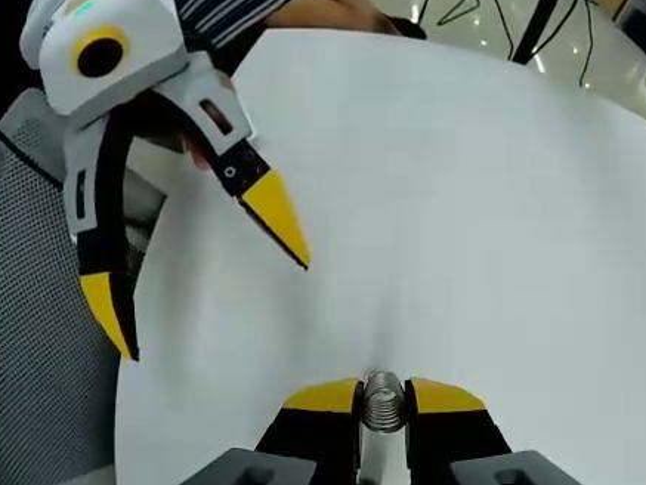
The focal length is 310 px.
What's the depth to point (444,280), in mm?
217

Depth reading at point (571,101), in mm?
293

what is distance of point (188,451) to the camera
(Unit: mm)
178

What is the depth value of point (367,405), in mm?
103

